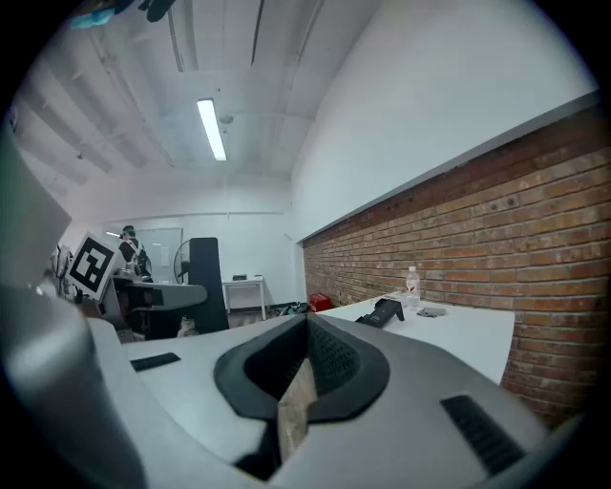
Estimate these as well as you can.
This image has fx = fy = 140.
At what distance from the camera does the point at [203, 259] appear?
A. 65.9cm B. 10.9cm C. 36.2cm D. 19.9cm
D
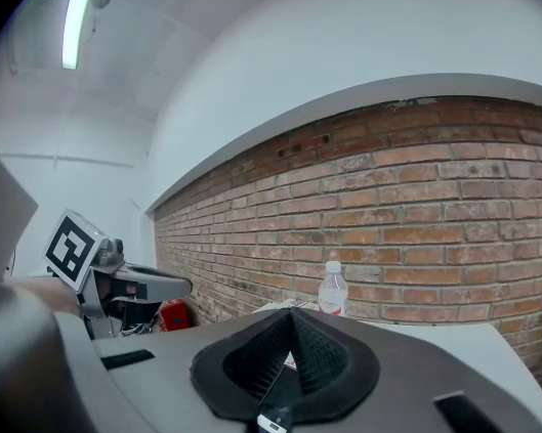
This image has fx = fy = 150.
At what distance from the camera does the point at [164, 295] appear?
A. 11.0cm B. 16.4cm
B
